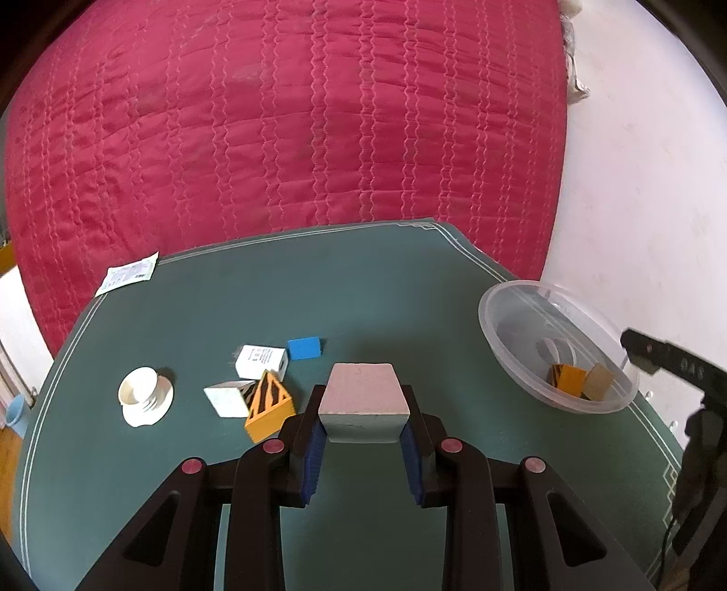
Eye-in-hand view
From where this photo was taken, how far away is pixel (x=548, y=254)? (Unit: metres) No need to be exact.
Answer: Around 0.84 metres.
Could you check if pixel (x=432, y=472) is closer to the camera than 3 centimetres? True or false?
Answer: false
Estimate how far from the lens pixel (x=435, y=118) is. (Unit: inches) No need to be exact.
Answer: It's about 20 inches away.
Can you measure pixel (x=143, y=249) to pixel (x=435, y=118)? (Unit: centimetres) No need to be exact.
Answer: I get 71 centimetres.
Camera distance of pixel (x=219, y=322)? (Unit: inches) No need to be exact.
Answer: I'd say 12 inches.
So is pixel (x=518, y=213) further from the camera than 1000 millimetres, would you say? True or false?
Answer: false
